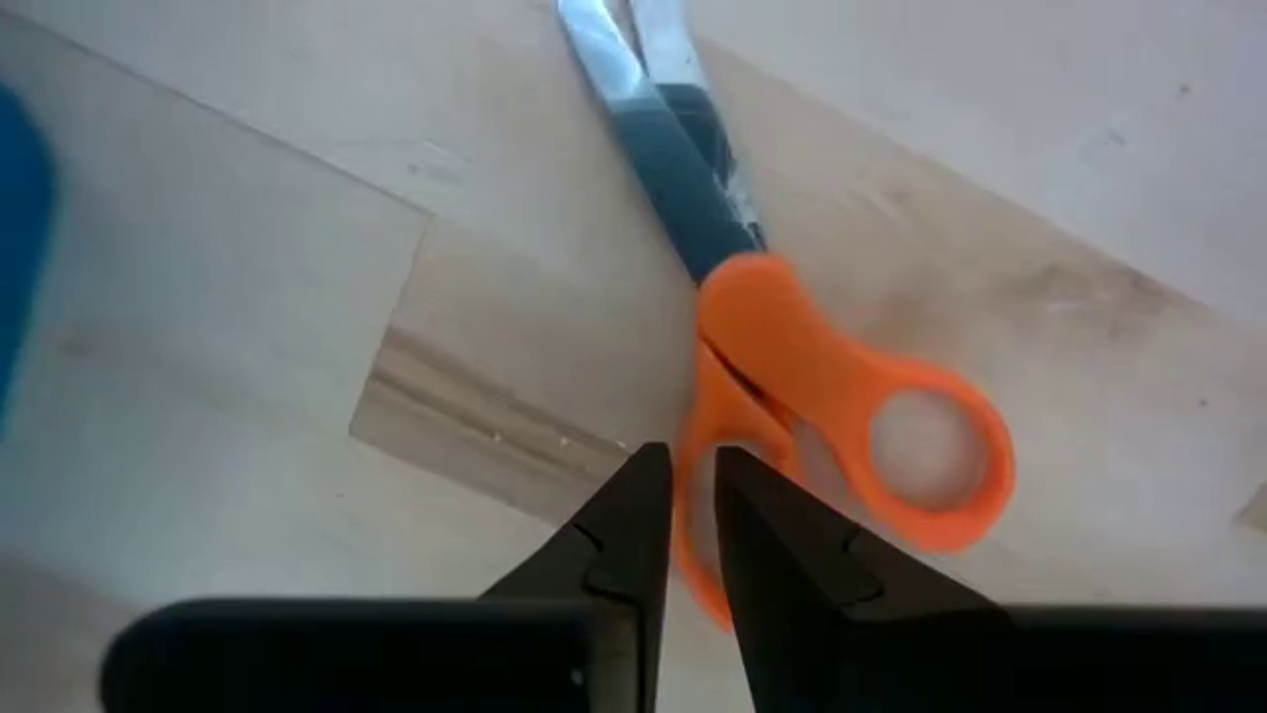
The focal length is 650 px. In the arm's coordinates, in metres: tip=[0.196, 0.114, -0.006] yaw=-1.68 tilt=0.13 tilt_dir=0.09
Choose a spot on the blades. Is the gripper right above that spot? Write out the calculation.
Blades: pixel (644, 80)
Spot straight below the gripper: (694, 460)
Gap right in the image ≈ -0.009 m
Gap up in the image ≈ 0.062 m
Image right, in the arm's axes = (cos(yaw), sin(yaw)) = (cos(-1.68), sin(-1.68)) = (-0.109, -0.994)
Image up, in the arm's axes = (-sin(yaw), cos(yaw)) = (0.994, -0.109)
Move = gap right · image right + gap up · image up = -0.009 · (-0.109, -0.994) + 0.062 · (0.994, -0.109) = (0.063, 0.002) m
New position = tip + move = (0.196, 0.114) + (0.063, 0.002) = (0.259, 0.116) m
Distance to move = √(0.063² + 0.002²) = 0.063 m
Lined up (within 0.02 m)? 0.063 ≥ 0.02, so no
